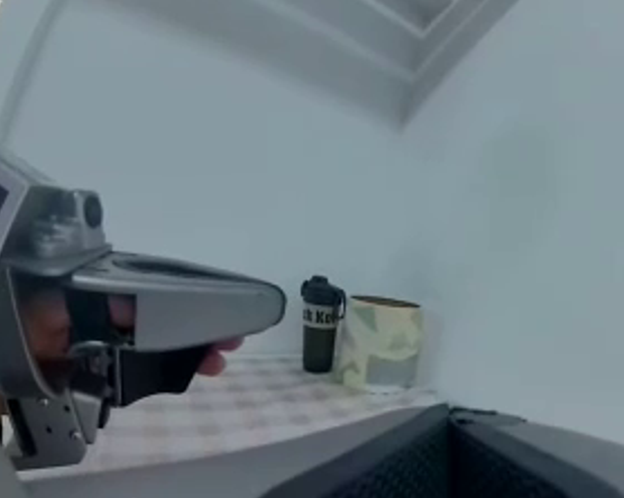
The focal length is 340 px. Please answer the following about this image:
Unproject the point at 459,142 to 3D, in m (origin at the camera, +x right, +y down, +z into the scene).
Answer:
(0.319, -0.247, 0.695)

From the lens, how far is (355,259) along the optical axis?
902 millimetres

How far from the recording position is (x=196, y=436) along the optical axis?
0.471m

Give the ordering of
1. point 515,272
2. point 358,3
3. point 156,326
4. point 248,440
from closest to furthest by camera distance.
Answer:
point 156,326, point 248,440, point 515,272, point 358,3

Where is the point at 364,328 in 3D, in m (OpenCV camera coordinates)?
(0.099, 0.159, 0.667)

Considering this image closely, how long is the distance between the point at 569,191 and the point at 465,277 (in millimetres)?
273

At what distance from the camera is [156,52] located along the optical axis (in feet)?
2.373

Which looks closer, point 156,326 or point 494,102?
point 156,326

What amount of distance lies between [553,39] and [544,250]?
1.433 feet

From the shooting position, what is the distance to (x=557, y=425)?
1.342 feet

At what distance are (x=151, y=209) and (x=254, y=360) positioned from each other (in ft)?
1.284

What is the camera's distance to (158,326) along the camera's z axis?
15.0cm

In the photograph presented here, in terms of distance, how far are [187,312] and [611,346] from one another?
52.0cm

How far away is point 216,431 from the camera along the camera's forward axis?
48.8 centimetres

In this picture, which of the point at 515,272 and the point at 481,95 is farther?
the point at 481,95

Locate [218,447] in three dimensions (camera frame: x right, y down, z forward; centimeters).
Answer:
(-14.0, 26.3, 44.9)

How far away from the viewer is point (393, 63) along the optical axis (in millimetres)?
901

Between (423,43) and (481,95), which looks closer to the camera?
(481,95)

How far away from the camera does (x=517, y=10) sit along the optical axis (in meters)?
0.570

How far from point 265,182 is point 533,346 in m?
0.669

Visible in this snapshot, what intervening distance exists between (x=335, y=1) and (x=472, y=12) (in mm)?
377

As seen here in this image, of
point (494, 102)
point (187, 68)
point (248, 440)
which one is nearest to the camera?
point (248, 440)

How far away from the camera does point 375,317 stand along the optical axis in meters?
0.658
